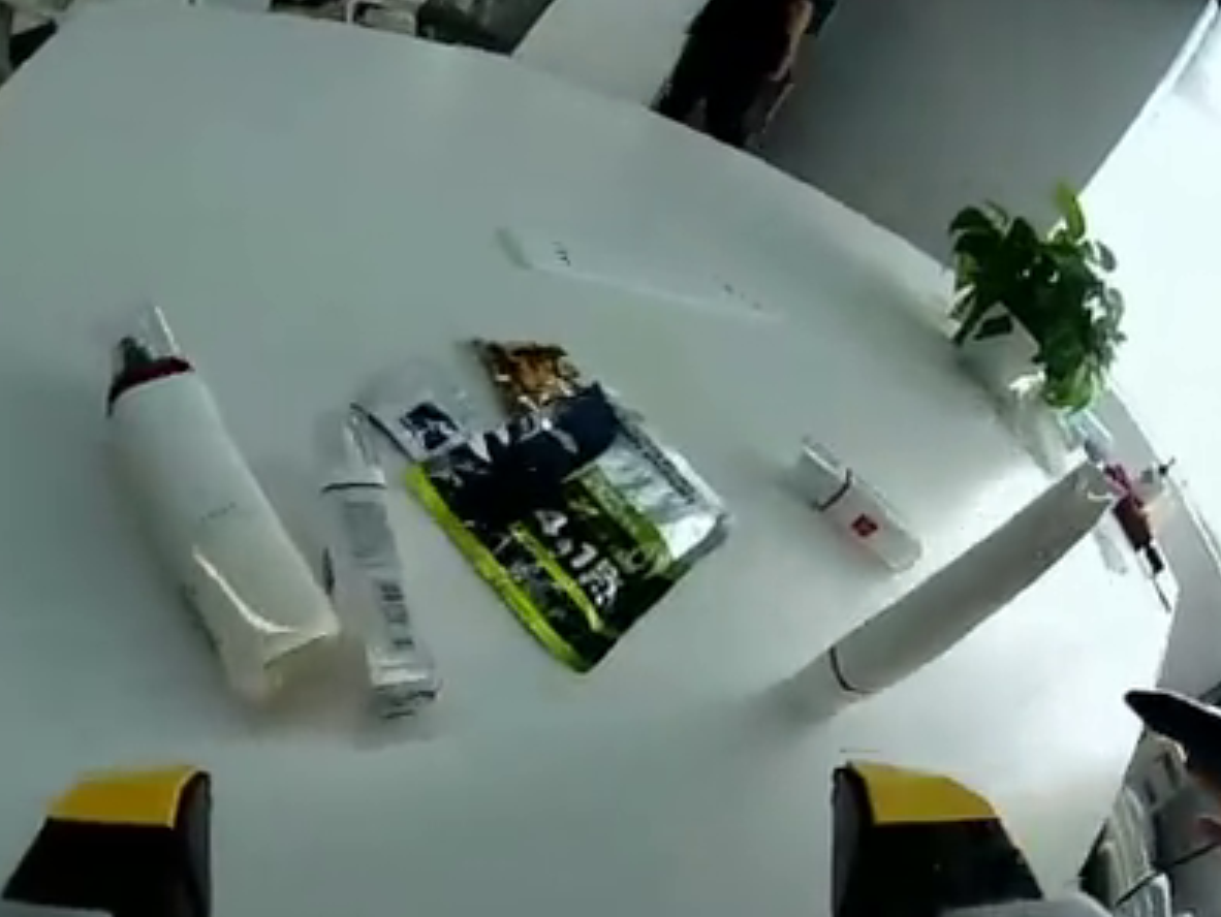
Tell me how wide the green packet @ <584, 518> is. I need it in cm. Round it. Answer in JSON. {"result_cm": 11}
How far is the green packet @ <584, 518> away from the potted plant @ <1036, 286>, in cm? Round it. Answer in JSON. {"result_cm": 93}
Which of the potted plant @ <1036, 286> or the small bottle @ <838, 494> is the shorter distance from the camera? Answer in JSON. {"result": "small bottle"}
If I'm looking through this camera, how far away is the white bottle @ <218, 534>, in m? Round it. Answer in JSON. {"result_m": 0.20}
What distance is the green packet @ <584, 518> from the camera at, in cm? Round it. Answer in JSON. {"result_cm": 32}
